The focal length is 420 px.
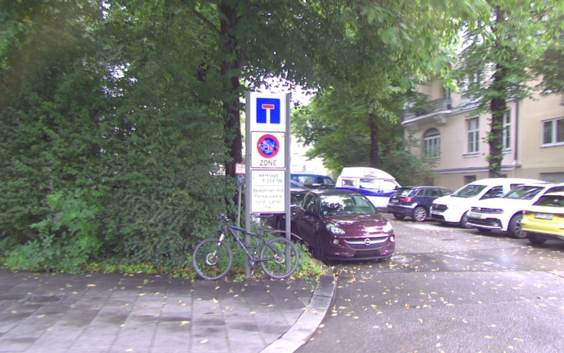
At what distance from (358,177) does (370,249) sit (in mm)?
14992

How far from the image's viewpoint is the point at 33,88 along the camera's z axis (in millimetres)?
7271

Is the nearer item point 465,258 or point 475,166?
point 465,258

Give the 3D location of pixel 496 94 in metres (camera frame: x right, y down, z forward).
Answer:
(9.09, -3.34, 18.11)

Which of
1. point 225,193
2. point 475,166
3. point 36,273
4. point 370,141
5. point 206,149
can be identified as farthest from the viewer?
point 370,141

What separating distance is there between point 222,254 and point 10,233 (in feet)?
14.8

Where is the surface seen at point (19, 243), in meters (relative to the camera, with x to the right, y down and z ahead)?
(-4.84, 1.19, 7.79)

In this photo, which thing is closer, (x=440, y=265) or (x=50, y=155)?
(x=50, y=155)

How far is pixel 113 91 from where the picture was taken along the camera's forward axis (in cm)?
819

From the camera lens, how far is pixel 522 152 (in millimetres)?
24893

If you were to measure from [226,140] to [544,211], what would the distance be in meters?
8.11

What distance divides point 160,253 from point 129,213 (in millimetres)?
820

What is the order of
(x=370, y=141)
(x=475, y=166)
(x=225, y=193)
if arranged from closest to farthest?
(x=225, y=193) < (x=475, y=166) < (x=370, y=141)

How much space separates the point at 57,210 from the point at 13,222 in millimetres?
929

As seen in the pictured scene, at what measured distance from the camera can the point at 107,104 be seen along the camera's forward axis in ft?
24.8

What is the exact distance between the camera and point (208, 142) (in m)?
7.97

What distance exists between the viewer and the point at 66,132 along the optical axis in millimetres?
7234

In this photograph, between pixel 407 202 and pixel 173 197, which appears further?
pixel 407 202

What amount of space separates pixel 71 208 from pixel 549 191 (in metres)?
11.2

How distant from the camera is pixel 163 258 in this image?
7.17 metres

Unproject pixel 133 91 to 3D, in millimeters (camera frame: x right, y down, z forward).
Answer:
(-2461, -1355, 7117)

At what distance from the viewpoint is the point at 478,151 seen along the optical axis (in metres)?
28.5

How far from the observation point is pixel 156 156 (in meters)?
7.12
